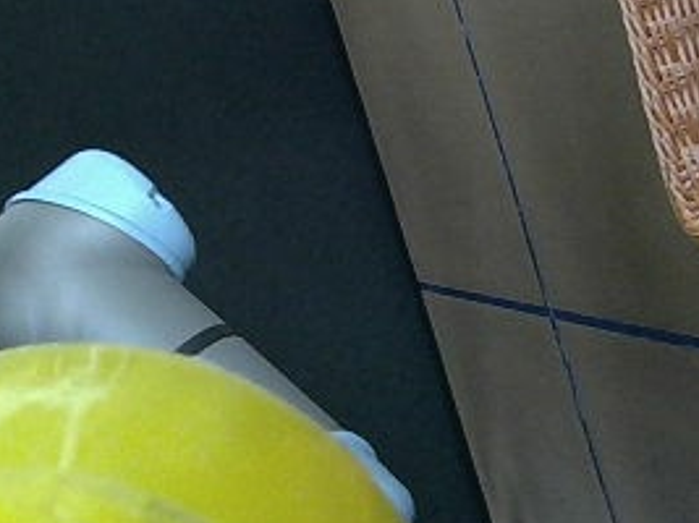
From the viewpoint of this photo, point (289, 158) is 1.49 m away.
The actual distance between point (289, 158) and point (276, 286) is close to 0.16 m.
The picture puts point (564, 236) at a depth of 1.02 m.
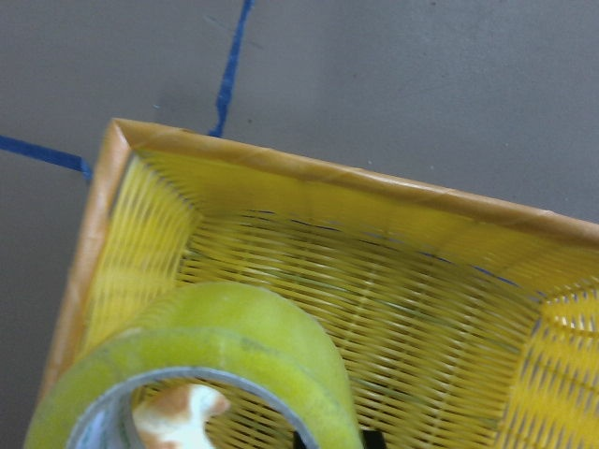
From the viewpoint of this photo, point (5, 389) is 0.31 m away.
The actual distance between point (142, 225) and point (5, 389) is close to 0.18 m.
The picture puts point (217, 307) at a depth of 0.12 m.
